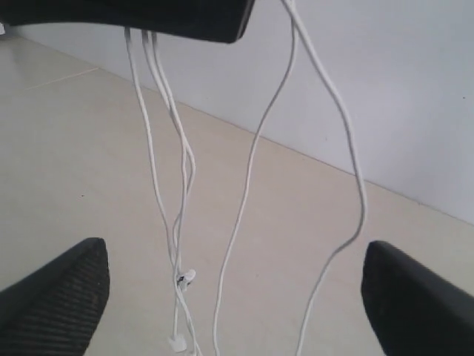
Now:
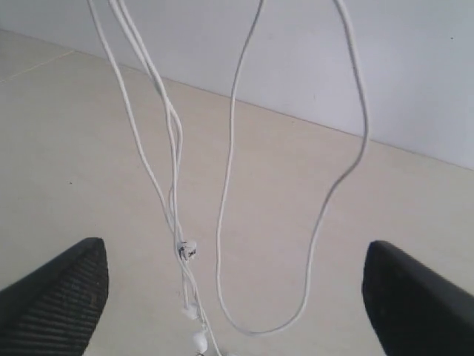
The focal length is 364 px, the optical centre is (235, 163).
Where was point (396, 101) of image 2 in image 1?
[407, 151]
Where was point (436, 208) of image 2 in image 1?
[440, 260]
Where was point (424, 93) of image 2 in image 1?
[435, 146]
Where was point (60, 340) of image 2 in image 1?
on the gripper
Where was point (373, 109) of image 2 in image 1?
[384, 156]
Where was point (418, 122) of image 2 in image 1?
[428, 173]
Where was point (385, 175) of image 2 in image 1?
[392, 222]
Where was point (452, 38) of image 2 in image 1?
[465, 98]
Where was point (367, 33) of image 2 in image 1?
[385, 85]
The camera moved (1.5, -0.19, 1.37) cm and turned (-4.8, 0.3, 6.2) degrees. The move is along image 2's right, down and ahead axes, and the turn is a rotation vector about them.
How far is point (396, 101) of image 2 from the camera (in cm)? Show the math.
Same point in image 1: (407, 151)
Lens distortion: small
With the camera's turn undone = (407, 151) rotated by (4.8, -0.3, -6.2) degrees = (402, 102)
Parallax in x = 402 - 396 = 6 px, too small to triangulate
Depth: about 48.3 cm
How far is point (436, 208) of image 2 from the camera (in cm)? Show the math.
Same point in image 1: (440, 260)
Lens distortion: small
With the camera's turn undone = (440, 260) rotated by (4.8, -0.3, -6.2) degrees = (442, 206)
Parallax in x = 442 - 436 = 6 px, too small to triangulate
Depth: about 43.5 cm
